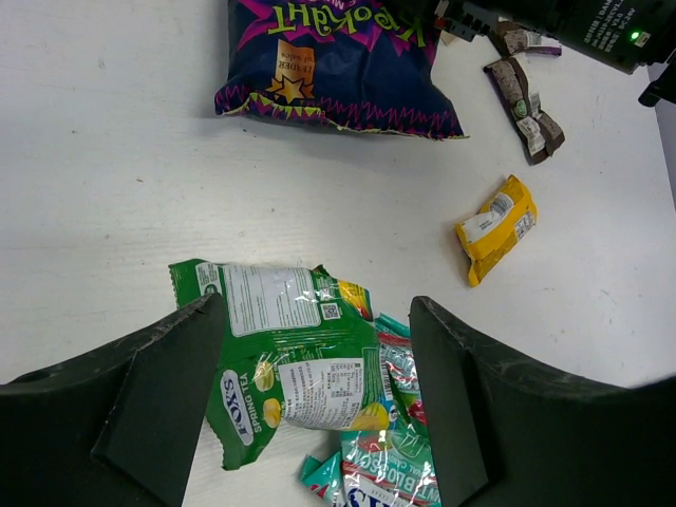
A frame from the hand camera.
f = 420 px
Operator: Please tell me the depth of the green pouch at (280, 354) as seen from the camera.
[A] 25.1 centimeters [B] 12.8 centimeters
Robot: A
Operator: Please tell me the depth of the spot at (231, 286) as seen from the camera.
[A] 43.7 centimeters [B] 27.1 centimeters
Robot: B
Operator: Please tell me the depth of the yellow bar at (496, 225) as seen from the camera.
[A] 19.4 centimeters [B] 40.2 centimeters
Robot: B
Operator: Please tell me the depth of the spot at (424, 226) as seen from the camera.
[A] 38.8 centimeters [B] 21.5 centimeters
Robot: A
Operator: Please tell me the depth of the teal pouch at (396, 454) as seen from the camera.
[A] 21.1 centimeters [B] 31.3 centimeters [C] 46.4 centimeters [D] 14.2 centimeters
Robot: B
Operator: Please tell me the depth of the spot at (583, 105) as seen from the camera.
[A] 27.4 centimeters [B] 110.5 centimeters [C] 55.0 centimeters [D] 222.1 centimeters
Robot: C
